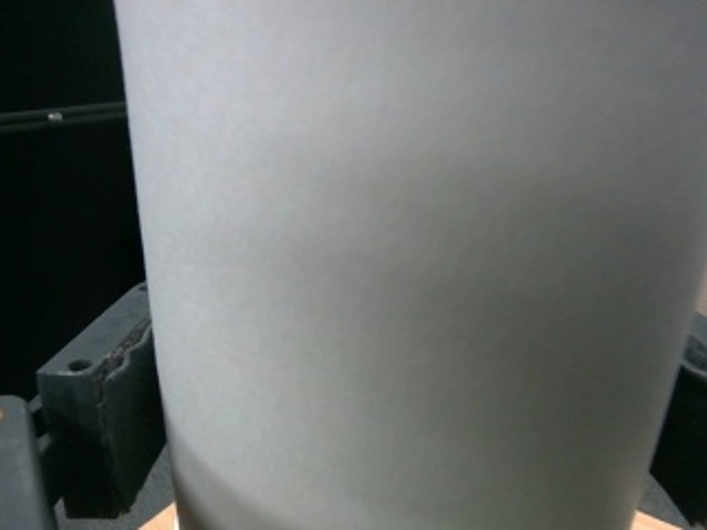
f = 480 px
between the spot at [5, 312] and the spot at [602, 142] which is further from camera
The spot at [5, 312]
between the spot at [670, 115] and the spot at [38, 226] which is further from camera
The spot at [38, 226]
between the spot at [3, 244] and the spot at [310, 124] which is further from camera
The spot at [3, 244]
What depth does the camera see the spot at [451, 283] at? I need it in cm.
Roughly 4.8cm
